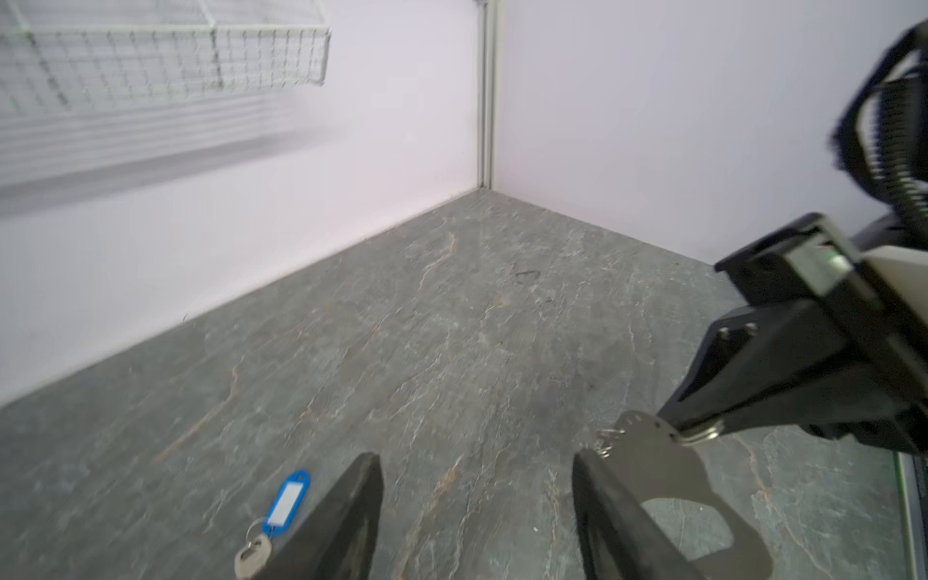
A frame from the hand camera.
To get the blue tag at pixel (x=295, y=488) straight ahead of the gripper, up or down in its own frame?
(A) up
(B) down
B
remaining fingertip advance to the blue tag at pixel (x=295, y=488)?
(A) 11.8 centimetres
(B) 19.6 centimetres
A
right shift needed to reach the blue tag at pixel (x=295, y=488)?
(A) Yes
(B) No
B
